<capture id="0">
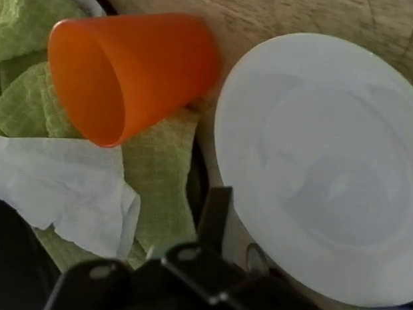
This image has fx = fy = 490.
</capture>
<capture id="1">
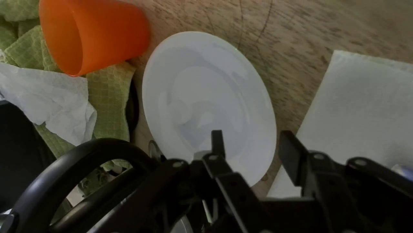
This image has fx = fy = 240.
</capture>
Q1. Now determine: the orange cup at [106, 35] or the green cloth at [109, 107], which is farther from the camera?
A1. green cloth

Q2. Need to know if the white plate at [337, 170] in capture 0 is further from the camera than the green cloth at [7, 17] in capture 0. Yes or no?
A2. no

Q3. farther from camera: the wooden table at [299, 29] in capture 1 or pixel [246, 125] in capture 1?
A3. pixel [246, 125] in capture 1

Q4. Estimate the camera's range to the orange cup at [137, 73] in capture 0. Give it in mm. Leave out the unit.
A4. 272

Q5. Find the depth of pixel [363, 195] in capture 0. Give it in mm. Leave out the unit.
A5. 272

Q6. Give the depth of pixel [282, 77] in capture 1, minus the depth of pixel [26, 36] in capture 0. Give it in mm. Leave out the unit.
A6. -212

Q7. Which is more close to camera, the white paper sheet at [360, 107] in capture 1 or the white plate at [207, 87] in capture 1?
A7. white paper sheet

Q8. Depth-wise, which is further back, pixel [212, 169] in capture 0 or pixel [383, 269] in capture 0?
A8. pixel [212, 169] in capture 0

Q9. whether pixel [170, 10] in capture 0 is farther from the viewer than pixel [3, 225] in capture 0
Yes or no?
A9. no

